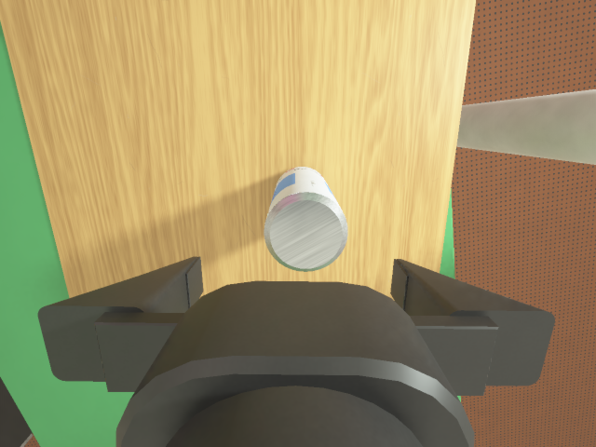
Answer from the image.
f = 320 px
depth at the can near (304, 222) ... 19.4 centimeters.
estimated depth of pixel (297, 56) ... 28.8 centimeters.
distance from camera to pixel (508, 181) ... 120.1 centimeters.
